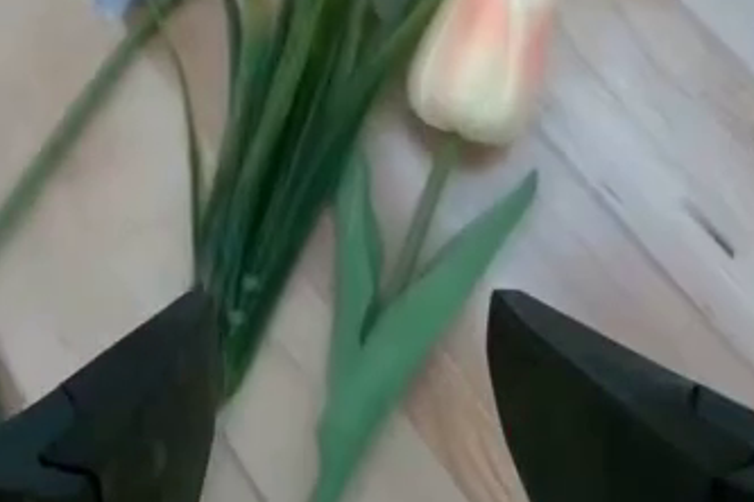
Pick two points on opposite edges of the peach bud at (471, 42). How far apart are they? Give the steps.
Physical size ≈ 3.2 cm
Opposite edges: (432, 26), (545, 72)
Size in pixels = sqrt((545 - 432)^2 + (72 - 26)^2) = 122 px
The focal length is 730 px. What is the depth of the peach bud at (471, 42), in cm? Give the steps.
Depth = focal length * physical size / size in pixels = 730 * 3.2 / 122 = 19.1 cm
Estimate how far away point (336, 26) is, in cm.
20.6
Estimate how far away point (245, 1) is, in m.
0.225
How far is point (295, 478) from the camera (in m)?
0.198
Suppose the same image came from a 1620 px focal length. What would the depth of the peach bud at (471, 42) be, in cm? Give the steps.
Depth = focal length * physical size / size in pixels = 1620 * 3.2 / 122 = 42.5 cm
